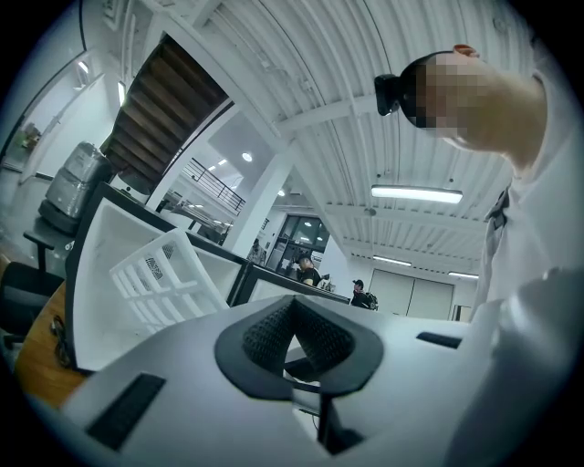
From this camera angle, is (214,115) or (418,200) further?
(418,200)

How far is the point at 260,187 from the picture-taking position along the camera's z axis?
5.055ft

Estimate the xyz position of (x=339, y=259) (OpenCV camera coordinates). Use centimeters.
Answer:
(147.3, 89.2, 416.9)

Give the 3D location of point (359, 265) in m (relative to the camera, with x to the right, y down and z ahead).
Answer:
(2.187, 1.137, 4.186)

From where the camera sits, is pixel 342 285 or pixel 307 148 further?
pixel 342 285

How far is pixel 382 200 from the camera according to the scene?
211.2 centimetres

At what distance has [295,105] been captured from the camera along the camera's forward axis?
1.276 metres

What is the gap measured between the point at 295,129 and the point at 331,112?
0.505 meters

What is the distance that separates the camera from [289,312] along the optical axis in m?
0.094

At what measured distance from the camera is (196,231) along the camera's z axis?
52.59 inches

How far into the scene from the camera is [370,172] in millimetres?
1724

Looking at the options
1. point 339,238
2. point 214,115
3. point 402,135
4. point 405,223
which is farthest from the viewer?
point 339,238

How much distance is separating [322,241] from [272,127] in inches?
127.86

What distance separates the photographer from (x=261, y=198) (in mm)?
1469

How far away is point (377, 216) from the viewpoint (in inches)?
92.67

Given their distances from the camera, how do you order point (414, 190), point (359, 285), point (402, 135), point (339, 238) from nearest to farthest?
point (402, 135), point (414, 190), point (359, 285), point (339, 238)

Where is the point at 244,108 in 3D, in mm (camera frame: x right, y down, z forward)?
(-567, -1429, 1231)

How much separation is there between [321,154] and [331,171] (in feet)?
1.071

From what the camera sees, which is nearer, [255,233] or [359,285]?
[255,233]

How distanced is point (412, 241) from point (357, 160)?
2582mm

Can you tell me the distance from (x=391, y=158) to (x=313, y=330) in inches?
79.81

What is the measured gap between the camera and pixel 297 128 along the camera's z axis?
4.665ft

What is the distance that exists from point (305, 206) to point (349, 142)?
2.504 m
